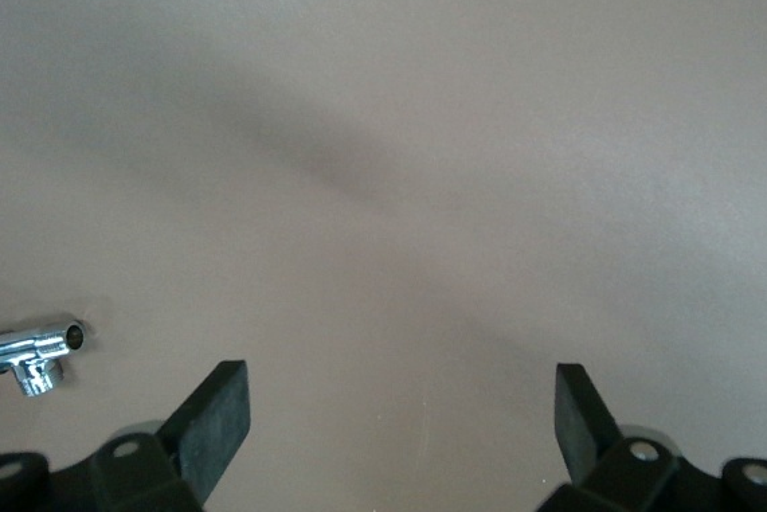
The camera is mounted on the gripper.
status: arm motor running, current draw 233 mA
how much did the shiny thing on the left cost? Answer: can't tell from the photo
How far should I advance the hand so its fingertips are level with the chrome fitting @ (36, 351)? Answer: about 0.125 m
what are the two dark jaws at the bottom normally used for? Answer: they're used for gripping and holding objects.
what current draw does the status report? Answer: 233 mA
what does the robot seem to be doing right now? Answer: it's hard to say, but the open gripper may be about to reach for something on the plain surface.
